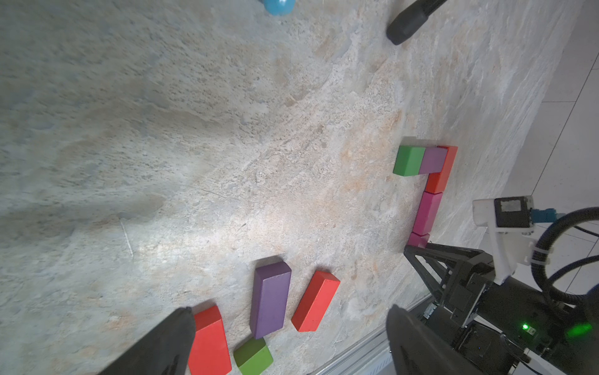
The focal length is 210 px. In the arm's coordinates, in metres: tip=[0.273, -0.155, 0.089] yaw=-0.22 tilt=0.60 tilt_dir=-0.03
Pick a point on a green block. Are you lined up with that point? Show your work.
Green block: pixel (252, 356)
Where the gripper would land if lowered straight down: (233, 237)
Gap right in the picture ≈ 0.002 m
Gap up in the picture ≈ -0.108 m
Picture right, in the arm's axes = (cos(yaw), sin(yaw)) = (cos(-0.22), sin(-0.22)) = (0.976, -0.218)
Picture up, in the arm's axes = (-sin(yaw), cos(yaw)) = (0.218, 0.976)
Move = gap right × picture right + gap up × picture up = 0.002 × (0.976, -0.218) + (-0.108) × (0.218, 0.976) = (-0.022, -0.106) m
Goal = tip + move = (0.273, -0.155) + (-0.022, -0.106) = (0.251, -0.261) m
Length of the move = √((-0.022)² + (-0.106)²) = 0.108 m
Lined up (within 0.02 m)? 0.108 ≥ 0.02, so no
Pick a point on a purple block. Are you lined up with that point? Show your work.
Purple block: pixel (273, 275)
Where the gripper would land if lowered straight down: (233, 237)
Gap right in the picture ≈ 0.025 m
Gap up in the picture ≈ -0.035 m
Picture right, in the arm's axes = (cos(yaw), sin(yaw)) = (cos(-0.22), sin(-0.22)) = (0.976, -0.218)
Picture up, in the arm's axes = (-sin(yaw), cos(yaw)) = (0.218, 0.976)
Move = gap right × picture right + gap up × picture up = 0.025 × (0.976, -0.218) + (-0.035) × (0.218, 0.976) = (0.017, -0.040) m
Goal = tip + move = (0.273, -0.155) + (0.017, -0.040) = (0.290, -0.195) m
Length of the move = √(0.017² + (-0.040)²) = 0.043 m
Lined up (within 0.02 m)? 0.043 ≥ 0.02, so no
